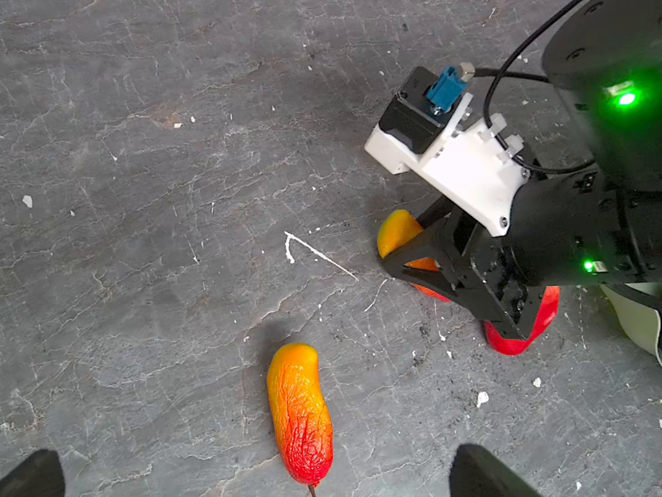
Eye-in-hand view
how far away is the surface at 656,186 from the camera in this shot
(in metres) 0.198 metres
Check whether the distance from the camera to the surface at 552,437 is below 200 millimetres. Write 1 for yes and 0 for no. 0
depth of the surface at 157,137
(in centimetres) 31.3 centimetres
